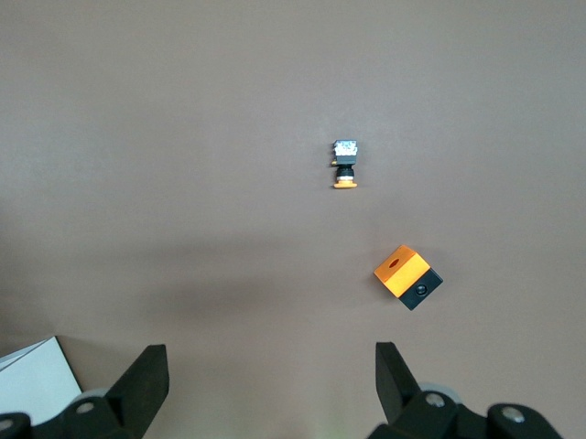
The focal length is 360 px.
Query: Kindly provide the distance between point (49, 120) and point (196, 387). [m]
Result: 0.538 m.
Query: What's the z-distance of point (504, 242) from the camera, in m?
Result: 0.621 m.
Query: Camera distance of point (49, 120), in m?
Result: 0.594 m.
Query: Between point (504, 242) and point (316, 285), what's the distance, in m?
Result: 0.340 m.
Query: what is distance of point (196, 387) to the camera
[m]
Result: 0.656 m.
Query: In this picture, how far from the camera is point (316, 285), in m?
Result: 0.631 m.
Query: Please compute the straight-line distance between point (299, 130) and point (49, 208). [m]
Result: 0.455 m.
